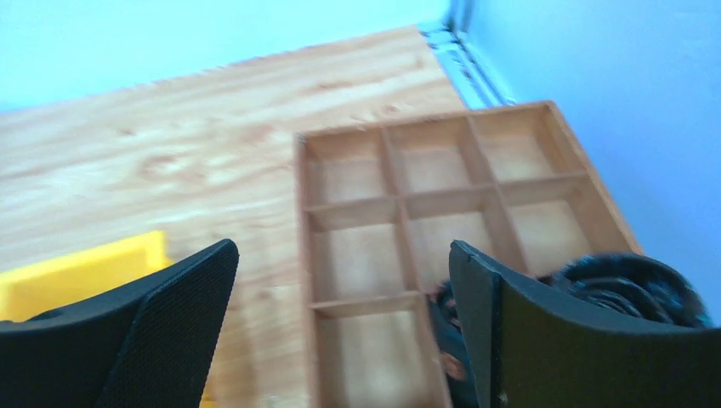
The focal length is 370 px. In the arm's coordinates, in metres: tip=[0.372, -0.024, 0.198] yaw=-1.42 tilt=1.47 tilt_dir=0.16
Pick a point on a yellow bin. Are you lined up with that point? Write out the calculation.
Yellow bin: at (46, 285)
Spot straight below the gripper: (366, 348)
Error right in the picture ~ -0.232 m
Error up in the picture ~ 0.032 m
Picture right, in the arm's axes = (cos(yaw), sin(yaw)) = (cos(-1.42), sin(-1.42)) = (0.150, -0.989)
Picture up, in the arm's axes = (-sin(yaw), cos(yaw)) = (0.989, 0.150)
Move = error right * picture right + error up * picture up = -0.232 * (0.150, -0.989) + 0.032 * (0.989, 0.150) = (-0.003, 0.234) m
New position = tip + move = (0.372, -0.024) + (-0.003, 0.234) = (0.369, 0.210) m
Distance to move = sqrt((-0.003)**2 + 0.234**2) = 0.234 m
Lined up (within 0.02 m)? 0.234 >= 0.02, so no
